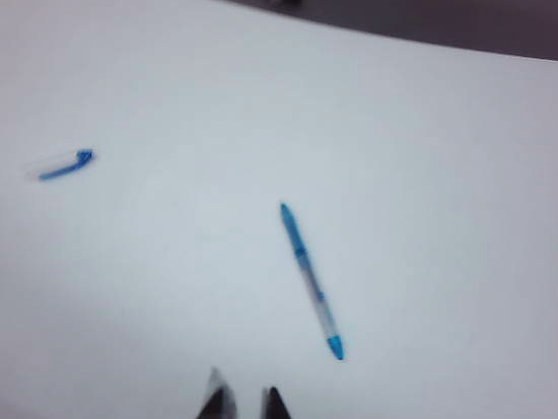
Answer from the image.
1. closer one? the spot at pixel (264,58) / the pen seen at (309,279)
pen seen at (309,279)
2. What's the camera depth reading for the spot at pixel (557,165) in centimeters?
38.6
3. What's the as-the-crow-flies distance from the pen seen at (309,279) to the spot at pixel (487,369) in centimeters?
14.5
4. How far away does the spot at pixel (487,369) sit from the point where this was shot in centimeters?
33.5
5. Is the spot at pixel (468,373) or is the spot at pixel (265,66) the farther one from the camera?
spot at pixel (265,66)
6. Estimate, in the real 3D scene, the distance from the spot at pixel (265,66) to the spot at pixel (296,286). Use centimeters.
21.8
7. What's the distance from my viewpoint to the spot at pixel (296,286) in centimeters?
37.1
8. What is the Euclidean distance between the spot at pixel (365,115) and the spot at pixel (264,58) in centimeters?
11.7
